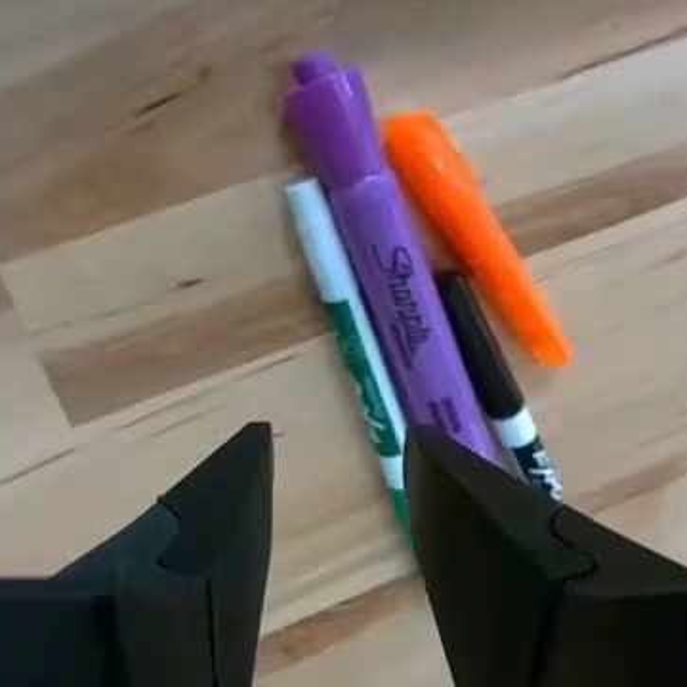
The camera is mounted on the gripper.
Left or right of the gripper: the orange highlighter located at (472, 233)?
right
Left or right of the gripper: the black-and-white pen located at (497, 399)?
right
Left or right of the gripper: the purple Sharpie highlighter located at (386, 287)?
right
Euclidean distance, fingertips → the thin white-and-green pen located at (350, 353) (inches)?
2.3 in
How far do you have to raise or lower the gripper, in its own frame, to point straight at the purple Sharpie highlighter located at (386, 287) (inches)?
up 0.7 in
how far forward along the gripper's axis is the orange highlighter located at (472, 233) relative to the finger tips
(in inches)
2.6 in
What vertical jog, in the gripper frame, puts the fingertips in line with the orange highlighter located at (472, 233) (inches)?
up 1.1 in
Given the gripper's current pointing direction, how far ahead of the fingertips is the purple Sharpie highlighter located at (386, 287) (inches)?
2.1 in
